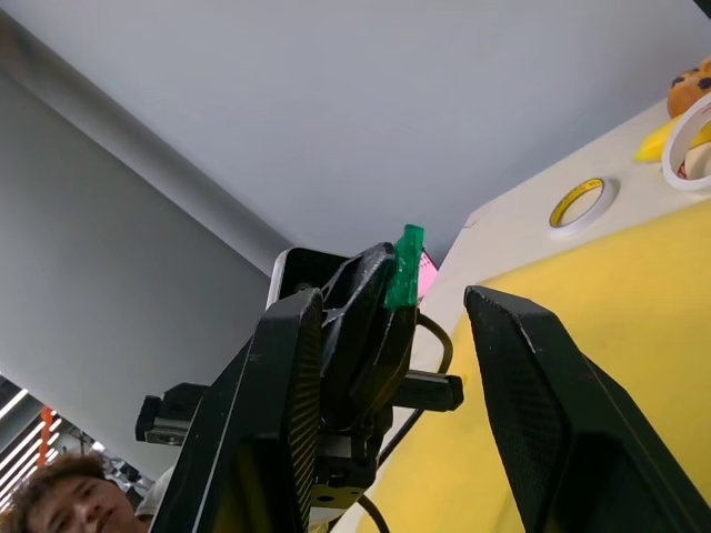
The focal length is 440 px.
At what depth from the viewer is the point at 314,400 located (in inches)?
3.22

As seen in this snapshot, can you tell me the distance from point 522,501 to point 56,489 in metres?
1.068

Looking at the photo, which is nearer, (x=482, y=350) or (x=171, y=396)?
(x=482, y=350)

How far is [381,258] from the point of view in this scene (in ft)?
0.336

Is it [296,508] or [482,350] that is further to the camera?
[482,350]

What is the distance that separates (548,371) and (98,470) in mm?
1069

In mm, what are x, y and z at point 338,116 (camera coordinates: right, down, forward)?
(-36, -295, 878)

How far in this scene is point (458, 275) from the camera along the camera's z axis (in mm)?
710

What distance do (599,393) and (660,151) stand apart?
1.679 ft

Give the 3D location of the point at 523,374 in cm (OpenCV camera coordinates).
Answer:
(2.7, 1.8, 7.0)

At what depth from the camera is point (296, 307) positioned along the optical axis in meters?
0.083

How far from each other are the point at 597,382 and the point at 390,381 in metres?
0.055

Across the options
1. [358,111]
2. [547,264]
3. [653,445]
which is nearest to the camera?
[653,445]

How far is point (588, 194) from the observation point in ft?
1.821

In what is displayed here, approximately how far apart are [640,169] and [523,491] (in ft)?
1.746

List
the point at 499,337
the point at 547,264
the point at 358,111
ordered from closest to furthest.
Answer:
1. the point at 499,337
2. the point at 547,264
3. the point at 358,111

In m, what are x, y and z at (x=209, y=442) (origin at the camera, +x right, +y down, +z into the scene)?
(-0.020, 0.025, 0.059)

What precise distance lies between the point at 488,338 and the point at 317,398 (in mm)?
37

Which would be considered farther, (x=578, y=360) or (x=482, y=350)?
(x=482, y=350)

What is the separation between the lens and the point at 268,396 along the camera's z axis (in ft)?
0.205

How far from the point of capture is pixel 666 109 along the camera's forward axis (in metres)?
0.533

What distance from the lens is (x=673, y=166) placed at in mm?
415

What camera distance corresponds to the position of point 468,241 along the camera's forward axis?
78.1 centimetres
